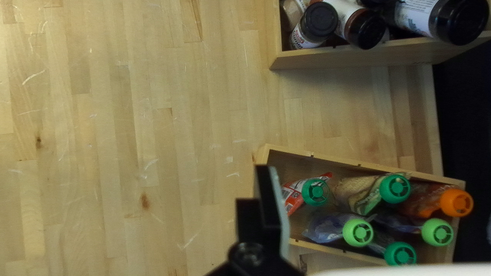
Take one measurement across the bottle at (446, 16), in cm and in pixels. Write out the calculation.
Actual size ≈ 12.9 cm
Opposite edges: (384, 9), (487, 22)
Apparent size = √((487 − 384)² + (22 − 9)²) = 104 px
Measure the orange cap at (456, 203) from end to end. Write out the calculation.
Actual size ≈ 3.2 cm
Opposite edges: (456, 188), (456, 216)
Apparent size = 216 − 188 = 28 px
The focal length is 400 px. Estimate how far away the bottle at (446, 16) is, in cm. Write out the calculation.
Depth = focal length × actual size / apparent size = 400 × 12.9 / 104 = 49.6 cm
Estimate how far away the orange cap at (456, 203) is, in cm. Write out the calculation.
Depth = focal length × actual size / apparent size = 400 × 3.2 / 28 = 45.7 cm
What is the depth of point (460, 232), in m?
0.761
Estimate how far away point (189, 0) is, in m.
0.601
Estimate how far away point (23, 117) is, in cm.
57.7
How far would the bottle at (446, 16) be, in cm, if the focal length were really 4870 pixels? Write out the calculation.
Depth = focal length × actual size / apparent size = 4870 × 12.9 / 104 = 604.1 cm
